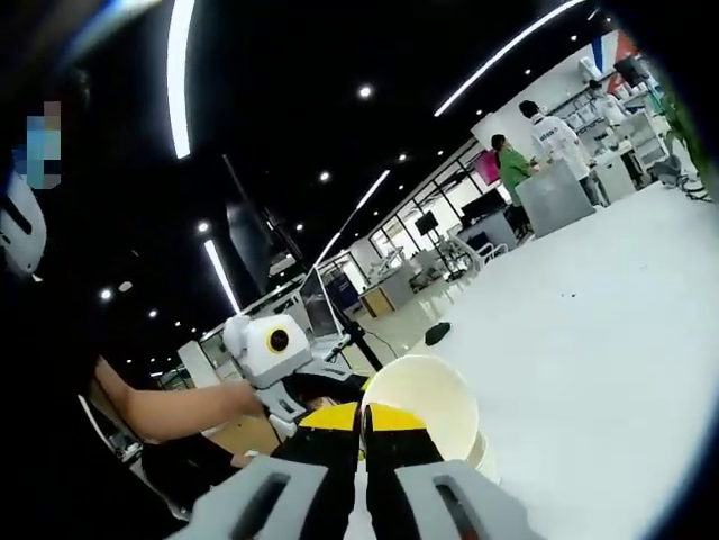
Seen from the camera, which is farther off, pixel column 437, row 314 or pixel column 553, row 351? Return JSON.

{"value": "pixel column 437, row 314"}

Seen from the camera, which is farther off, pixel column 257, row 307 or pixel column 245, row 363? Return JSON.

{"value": "pixel column 257, row 307"}

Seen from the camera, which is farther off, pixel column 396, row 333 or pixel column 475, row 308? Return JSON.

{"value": "pixel column 396, row 333"}

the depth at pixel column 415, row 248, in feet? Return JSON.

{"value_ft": 17}

